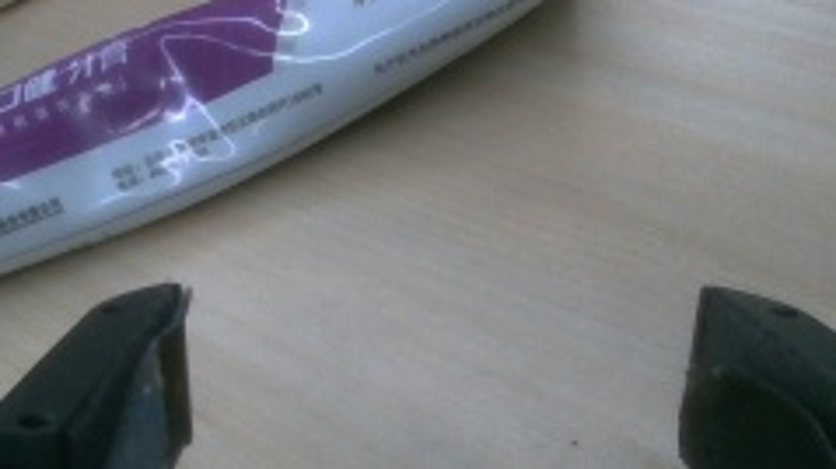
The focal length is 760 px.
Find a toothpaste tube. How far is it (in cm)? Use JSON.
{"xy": [152, 117], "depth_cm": 15.1}
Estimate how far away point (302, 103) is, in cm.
15.0
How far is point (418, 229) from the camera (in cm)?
15.2
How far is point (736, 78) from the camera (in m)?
0.16
